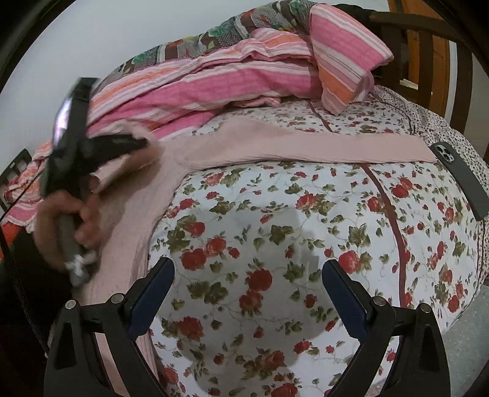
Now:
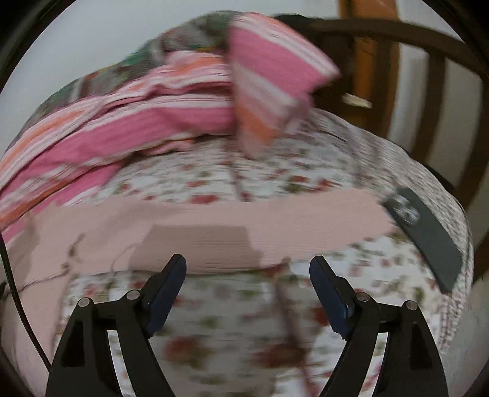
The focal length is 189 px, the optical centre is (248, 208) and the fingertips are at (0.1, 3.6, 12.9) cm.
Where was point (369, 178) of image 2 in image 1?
[419, 132]
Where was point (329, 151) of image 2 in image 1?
[389, 114]
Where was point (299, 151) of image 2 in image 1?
[368, 112]
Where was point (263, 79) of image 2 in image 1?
[340, 55]
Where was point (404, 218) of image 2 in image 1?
[444, 157]
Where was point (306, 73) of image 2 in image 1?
[372, 55]
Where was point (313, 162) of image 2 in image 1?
[378, 119]
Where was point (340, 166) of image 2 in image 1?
[398, 123]
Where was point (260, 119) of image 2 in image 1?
[341, 83]
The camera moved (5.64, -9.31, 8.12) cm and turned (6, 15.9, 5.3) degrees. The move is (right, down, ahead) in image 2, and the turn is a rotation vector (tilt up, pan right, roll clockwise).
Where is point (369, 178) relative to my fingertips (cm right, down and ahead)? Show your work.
Match in image 1: (419, 132)
Lens distortion: too large to triangulate
Depth by eye ≈ 22.1 cm
Right of the camera ≈ 16.9 cm
Down from the camera ≈ -4.2 cm
From the fingertips = (right, down, depth) − fingertips = (16.9, -4.2, 22.1) − (0.1, 3.6, 12.9) = (16.8, -7.8, 9.2) cm
Would closing now pinch that exact spot? no
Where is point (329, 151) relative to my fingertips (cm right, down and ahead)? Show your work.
Match in image 1: (389, 114)
Lens distortion: too large to triangulate
Depth by eye ≈ 29.3 cm
Right of the camera ≈ 14.0 cm
Down from the camera ≈ -9.8 cm
From the fingertips = (right, down, depth) − fingertips = (14.0, -9.8, 29.3) − (0.1, 3.6, 12.9) = (13.9, -13.4, 16.4) cm
Would closing now pinch that exact spot? no
